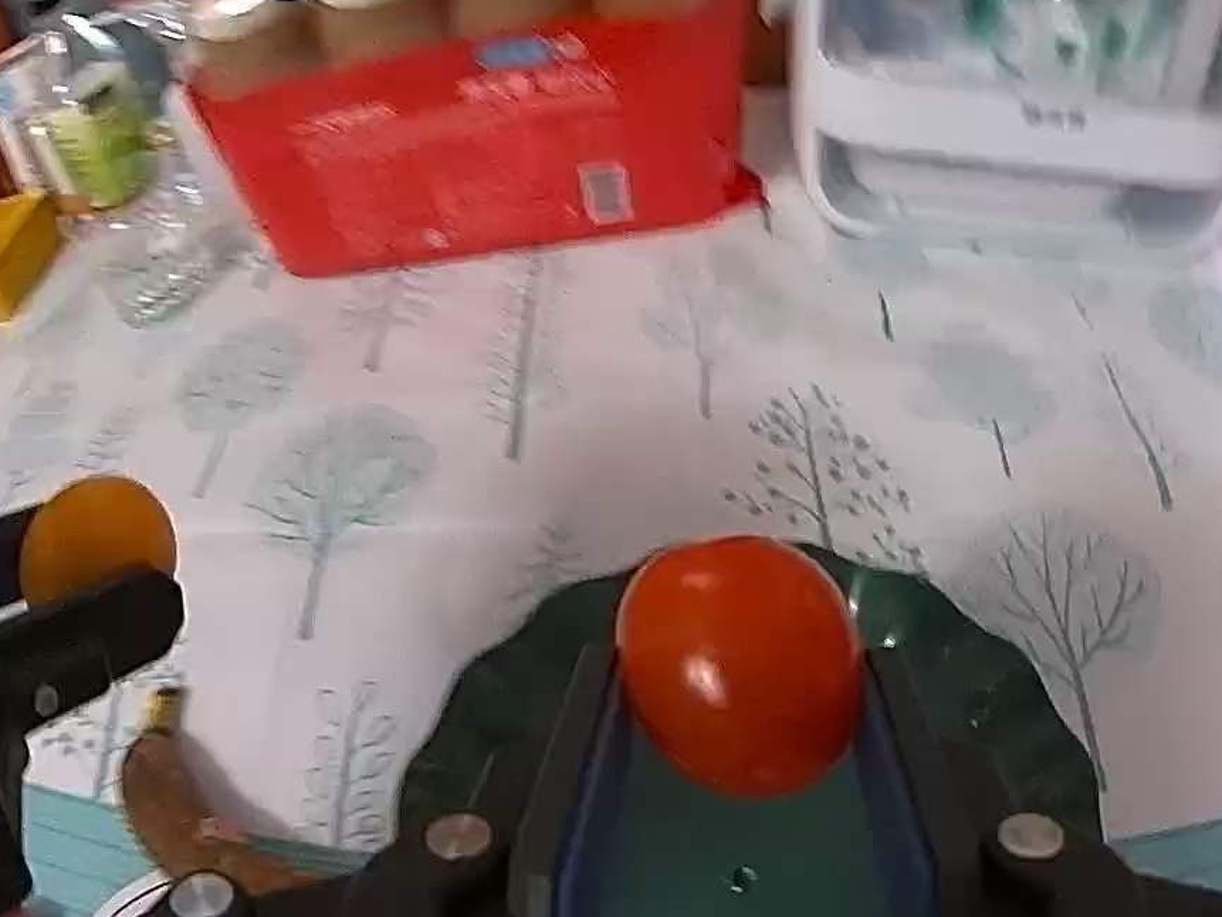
1. How must the red fruit at (740, 649) translate in the camera frame (left/right, up/down, forward/back) to arrive where the red box at (567, 131) is? In mm, please. No need to be exact. Count left and up and forward as positive. Answer in JSON.
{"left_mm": 86, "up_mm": 181, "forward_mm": 303}
2. Estimate the width of the red fruit at (740, 649): is it below 20 mm? Answer in JSON.
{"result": false}
